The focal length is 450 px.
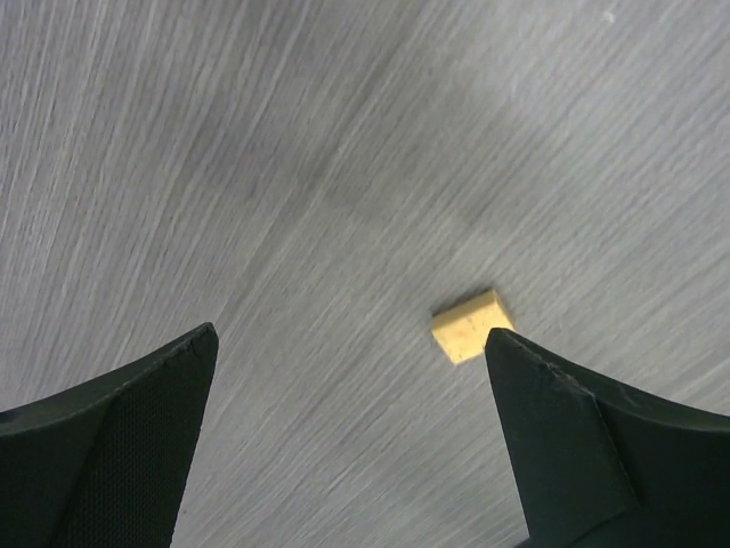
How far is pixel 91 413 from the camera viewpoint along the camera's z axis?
77 millimetres

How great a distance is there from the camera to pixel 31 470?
63mm

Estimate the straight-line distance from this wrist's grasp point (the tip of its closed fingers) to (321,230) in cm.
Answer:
6.5

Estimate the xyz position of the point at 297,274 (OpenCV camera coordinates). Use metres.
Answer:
(-0.032, -0.001, 0.211)

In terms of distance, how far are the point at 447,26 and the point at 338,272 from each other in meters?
0.108

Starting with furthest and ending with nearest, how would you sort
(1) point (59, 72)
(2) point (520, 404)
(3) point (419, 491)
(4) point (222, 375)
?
1. (3) point (419, 491)
2. (4) point (222, 375)
3. (1) point (59, 72)
4. (2) point (520, 404)

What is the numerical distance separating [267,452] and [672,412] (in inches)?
9.63

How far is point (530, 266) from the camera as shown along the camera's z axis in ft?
0.635

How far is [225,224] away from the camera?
0.204 meters

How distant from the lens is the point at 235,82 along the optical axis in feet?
0.572

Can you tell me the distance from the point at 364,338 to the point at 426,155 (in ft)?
0.310

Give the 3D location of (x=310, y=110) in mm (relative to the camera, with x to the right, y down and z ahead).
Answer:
(-22, -65, 175)

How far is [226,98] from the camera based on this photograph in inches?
6.99

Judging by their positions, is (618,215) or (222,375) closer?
(618,215)

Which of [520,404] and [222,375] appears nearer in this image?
[520,404]

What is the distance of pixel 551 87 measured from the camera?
0.525ft

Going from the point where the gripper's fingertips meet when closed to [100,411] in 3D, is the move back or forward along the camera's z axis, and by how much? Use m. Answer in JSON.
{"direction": "back", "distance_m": 0.069}

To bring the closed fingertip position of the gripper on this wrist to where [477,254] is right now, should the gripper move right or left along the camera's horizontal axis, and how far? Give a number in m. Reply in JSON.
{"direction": "right", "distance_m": 0.052}

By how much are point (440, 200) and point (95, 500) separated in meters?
0.151

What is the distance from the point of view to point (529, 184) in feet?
0.581

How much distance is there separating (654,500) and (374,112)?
149mm

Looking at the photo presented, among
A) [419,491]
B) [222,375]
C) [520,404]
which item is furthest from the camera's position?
[419,491]

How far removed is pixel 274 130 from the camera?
181 mm

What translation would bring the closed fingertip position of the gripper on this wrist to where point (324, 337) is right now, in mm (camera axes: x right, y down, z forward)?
(-18, 12, 77)

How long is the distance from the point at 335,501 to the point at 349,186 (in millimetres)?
208

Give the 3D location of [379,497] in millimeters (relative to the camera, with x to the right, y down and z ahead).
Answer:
(8, 138, 279)

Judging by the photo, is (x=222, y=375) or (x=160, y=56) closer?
(x=160, y=56)
